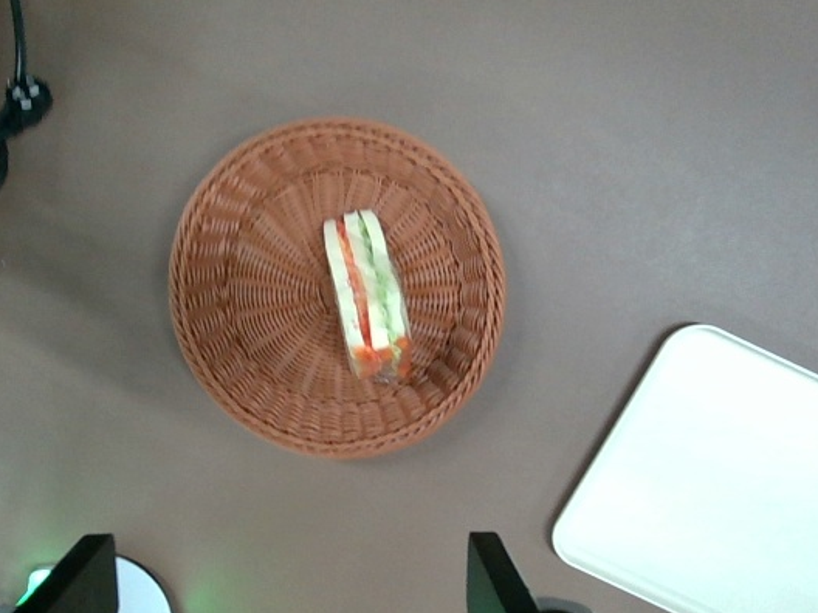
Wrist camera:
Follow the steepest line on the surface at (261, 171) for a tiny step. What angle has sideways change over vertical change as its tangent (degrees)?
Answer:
34 deg.
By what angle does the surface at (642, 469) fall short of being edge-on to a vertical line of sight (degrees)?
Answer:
89 deg.
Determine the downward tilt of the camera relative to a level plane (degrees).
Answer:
81 deg.
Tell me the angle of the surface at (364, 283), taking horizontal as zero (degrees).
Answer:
49 deg.
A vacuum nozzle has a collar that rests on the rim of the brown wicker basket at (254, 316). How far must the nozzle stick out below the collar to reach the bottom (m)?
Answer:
0.043 meters.
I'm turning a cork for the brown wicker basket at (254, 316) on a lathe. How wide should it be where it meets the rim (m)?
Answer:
0.273 meters.
